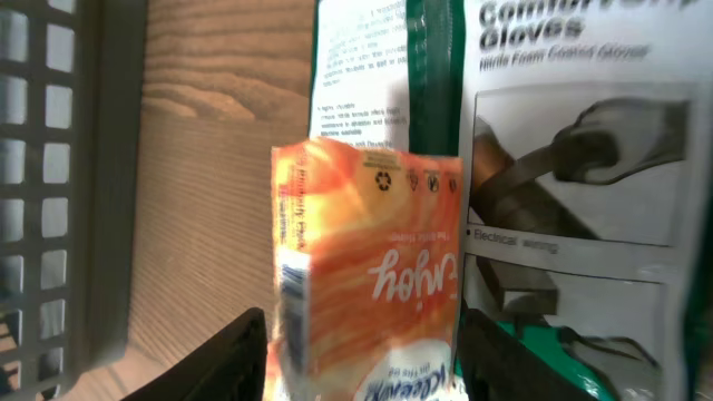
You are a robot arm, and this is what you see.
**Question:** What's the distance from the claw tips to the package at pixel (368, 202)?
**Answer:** 36 millimeters

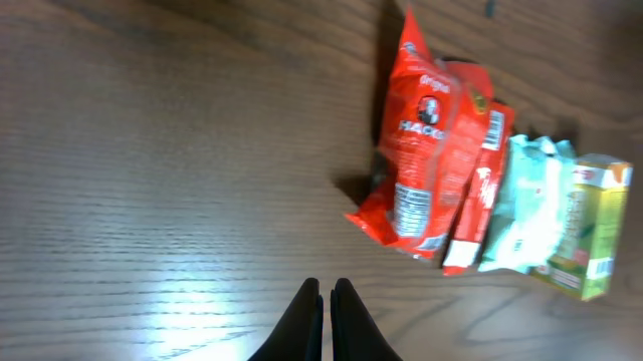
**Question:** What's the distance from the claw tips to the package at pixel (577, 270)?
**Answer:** 326 millimeters

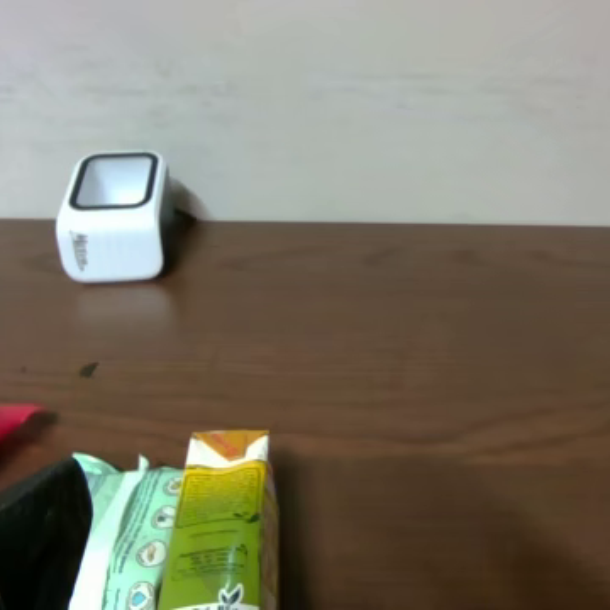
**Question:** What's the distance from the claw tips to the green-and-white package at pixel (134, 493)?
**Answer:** 200 millimeters

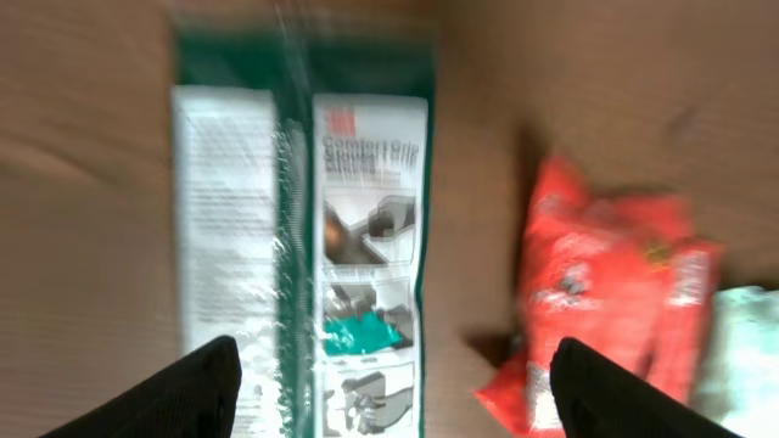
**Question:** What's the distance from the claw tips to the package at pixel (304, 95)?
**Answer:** 151 millimeters

